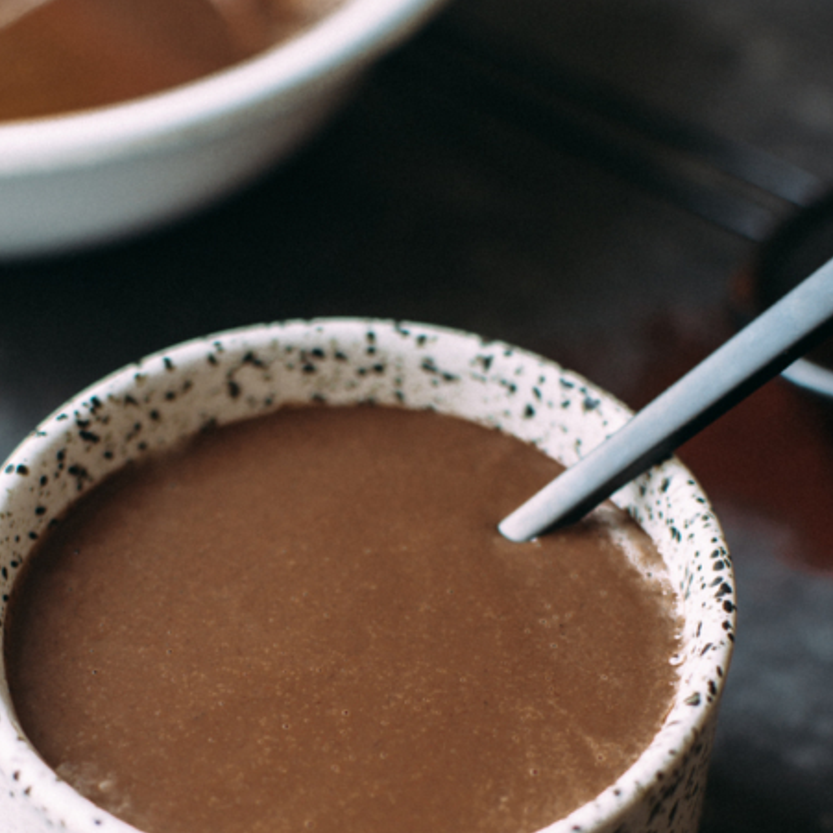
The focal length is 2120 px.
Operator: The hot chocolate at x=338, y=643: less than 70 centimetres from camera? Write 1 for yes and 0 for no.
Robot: 1
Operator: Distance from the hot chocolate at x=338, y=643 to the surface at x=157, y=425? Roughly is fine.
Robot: 5 centimetres.
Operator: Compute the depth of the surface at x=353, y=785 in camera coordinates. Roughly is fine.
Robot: 26 centimetres.
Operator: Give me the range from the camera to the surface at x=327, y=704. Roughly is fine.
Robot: 27 centimetres.
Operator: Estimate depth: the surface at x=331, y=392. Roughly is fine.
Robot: 31 centimetres.
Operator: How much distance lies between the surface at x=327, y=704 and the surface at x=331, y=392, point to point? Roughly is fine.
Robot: 6 centimetres.
